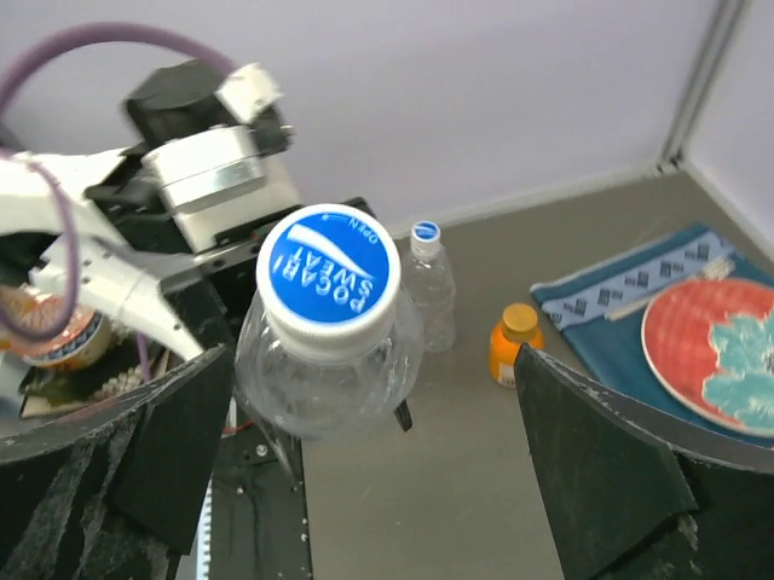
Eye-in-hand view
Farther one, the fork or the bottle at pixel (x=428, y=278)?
the fork

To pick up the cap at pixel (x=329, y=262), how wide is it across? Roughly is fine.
That'd be about 32 mm.

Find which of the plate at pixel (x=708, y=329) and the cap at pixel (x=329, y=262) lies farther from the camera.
The plate is further away.

